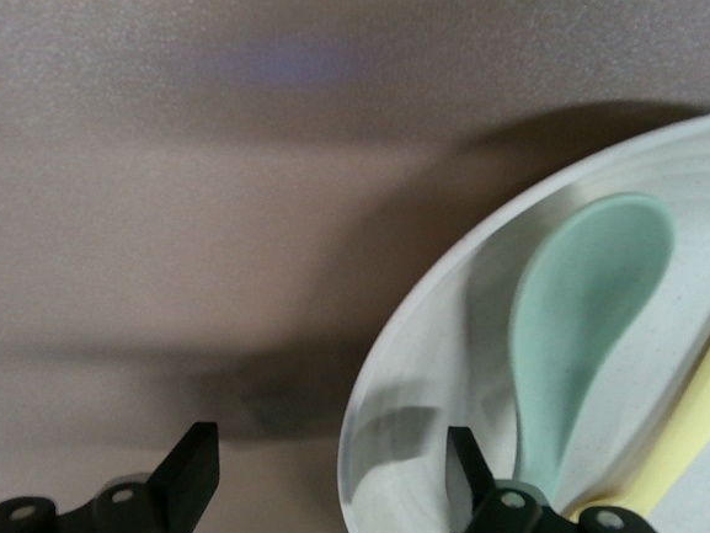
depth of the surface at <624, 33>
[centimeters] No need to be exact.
11 centimetres
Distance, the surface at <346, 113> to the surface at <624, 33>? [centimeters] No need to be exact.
7 centimetres
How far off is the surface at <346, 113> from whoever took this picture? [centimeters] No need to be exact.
12 centimetres
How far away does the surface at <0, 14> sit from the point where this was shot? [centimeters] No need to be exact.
11 centimetres
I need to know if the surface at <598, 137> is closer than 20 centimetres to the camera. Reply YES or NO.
YES
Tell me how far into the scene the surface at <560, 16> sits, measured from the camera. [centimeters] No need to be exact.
11 centimetres
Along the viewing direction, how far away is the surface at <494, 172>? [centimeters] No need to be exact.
13 centimetres
